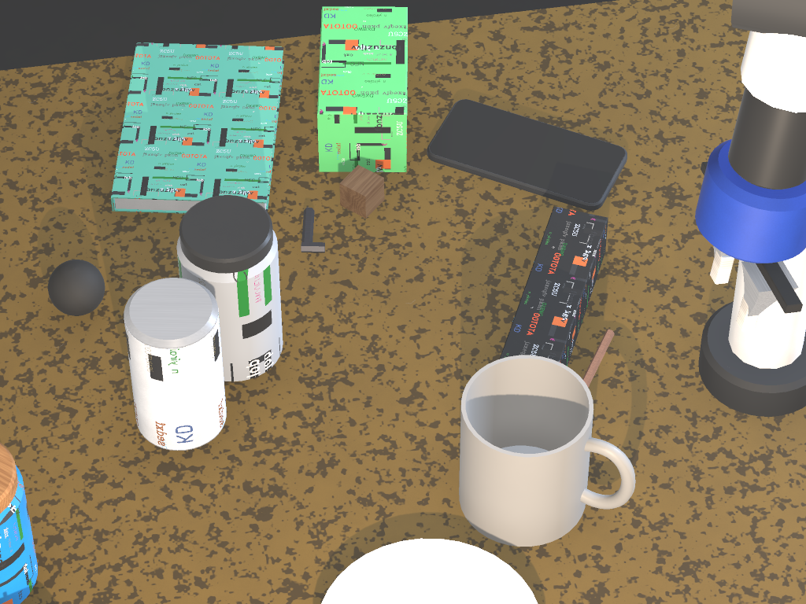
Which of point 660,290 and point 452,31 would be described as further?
point 452,31

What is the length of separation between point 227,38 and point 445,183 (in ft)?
4.931

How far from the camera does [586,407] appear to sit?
6.071ft

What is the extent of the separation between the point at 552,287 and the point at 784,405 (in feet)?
0.632

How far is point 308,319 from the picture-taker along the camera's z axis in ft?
6.633

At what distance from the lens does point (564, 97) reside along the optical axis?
2.183 meters

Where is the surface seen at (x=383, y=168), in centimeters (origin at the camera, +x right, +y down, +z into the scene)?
(-1.5, -10.6, 212.2)

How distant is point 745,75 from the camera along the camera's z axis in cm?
140.9

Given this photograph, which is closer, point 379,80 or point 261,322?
point 261,322

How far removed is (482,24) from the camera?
7.353 feet

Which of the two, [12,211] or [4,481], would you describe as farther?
[12,211]

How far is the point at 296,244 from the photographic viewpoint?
2.074m

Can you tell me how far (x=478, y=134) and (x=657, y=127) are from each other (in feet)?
0.482

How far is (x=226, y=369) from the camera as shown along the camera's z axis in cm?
196.3

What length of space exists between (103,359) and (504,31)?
47.6 centimetres

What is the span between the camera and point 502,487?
183.4 cm

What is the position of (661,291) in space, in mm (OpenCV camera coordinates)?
(198, -8, 2040)
